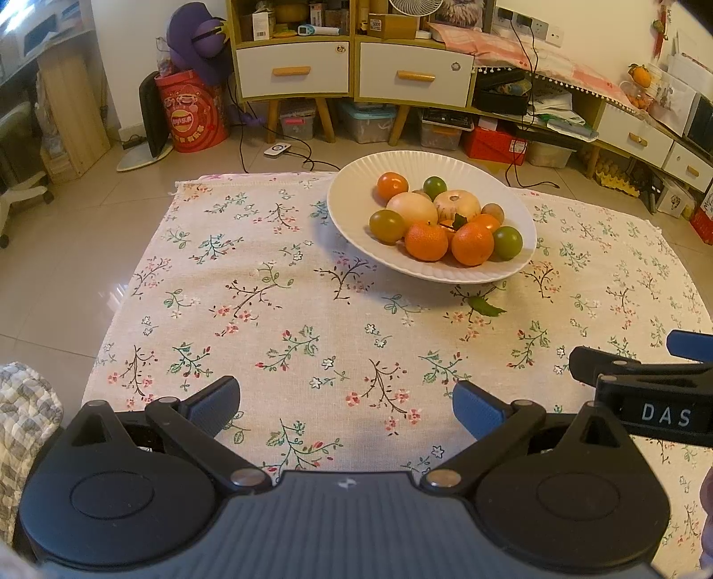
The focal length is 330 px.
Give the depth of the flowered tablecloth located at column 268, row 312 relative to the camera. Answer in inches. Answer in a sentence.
The z-distance from the camera to the flowered tablecloth located at column 268, row 312 is 10.6 in.

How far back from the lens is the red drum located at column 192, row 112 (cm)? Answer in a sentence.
Looking through the camera, the red drum located at column 192, row 112 is about 97.3 cm away.

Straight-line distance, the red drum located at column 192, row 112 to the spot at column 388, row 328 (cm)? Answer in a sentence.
In the real scene, the red drum located at column 192, row 112 and the spot at column 388, row 328 are separated by 117.9 cm, point to point.

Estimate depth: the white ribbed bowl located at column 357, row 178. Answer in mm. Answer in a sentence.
The white ribbed bowl located at column 357, row 178 is at a depth of 332 mm.

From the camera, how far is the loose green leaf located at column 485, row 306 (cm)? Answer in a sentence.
The loose green leaf located at column 485, row 306 is at a depth of 27.9 cm.

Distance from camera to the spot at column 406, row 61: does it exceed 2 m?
No

